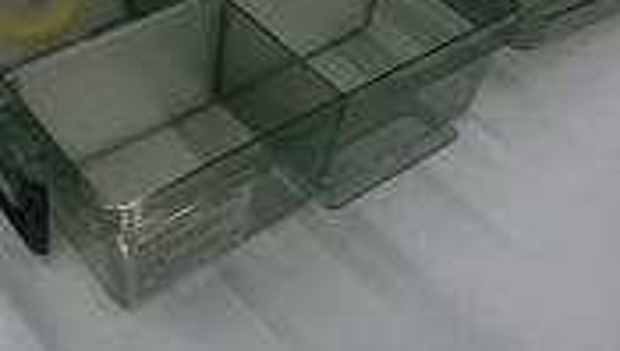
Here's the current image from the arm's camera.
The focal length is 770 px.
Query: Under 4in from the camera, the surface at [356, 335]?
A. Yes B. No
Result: B
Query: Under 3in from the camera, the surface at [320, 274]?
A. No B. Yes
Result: A
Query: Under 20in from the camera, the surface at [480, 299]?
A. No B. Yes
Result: B
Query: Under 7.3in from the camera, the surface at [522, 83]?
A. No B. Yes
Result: A
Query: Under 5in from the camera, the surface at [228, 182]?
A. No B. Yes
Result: A
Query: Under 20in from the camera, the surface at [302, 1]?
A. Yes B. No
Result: A
